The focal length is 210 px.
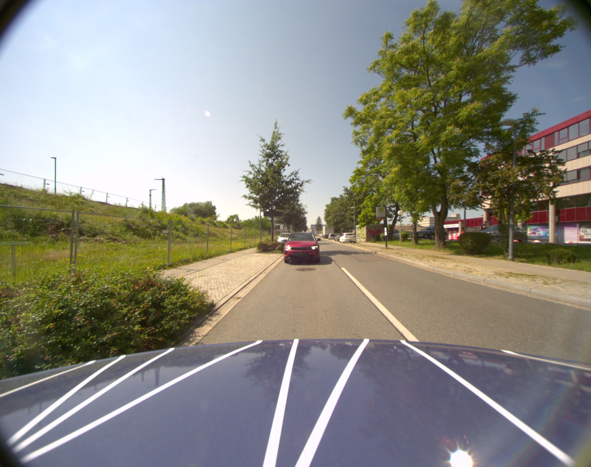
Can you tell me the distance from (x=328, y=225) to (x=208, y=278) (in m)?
51.9

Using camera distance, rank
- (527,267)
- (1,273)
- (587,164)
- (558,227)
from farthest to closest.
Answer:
(558,227), (587,164), (527,267), (1,273)

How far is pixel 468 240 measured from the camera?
1118cm

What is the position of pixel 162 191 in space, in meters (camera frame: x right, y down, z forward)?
(-38.06, -12.56, 58.74)

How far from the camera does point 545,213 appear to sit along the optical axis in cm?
3532

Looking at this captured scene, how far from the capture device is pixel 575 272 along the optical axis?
7.03 m

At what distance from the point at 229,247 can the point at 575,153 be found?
50165 millimetres

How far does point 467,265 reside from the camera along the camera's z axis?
9041mm

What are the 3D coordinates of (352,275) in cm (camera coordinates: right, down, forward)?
(216, 152, 804)

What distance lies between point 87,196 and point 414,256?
35922 mm

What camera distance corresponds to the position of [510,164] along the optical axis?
906cm

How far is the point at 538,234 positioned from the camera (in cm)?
3664

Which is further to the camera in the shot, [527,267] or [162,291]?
[527,267]

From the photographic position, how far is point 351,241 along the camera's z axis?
28543mm

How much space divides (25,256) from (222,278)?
844 centimetres

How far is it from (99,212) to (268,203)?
21.9 m

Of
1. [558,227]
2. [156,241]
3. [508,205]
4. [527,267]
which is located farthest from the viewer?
[558,227]

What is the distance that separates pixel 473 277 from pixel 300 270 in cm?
601

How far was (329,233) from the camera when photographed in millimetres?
58137

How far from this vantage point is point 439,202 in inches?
495

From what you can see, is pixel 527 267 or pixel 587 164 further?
pixel 587 164

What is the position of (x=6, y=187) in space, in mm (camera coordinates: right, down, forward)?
(-24029, -4025, 17218)
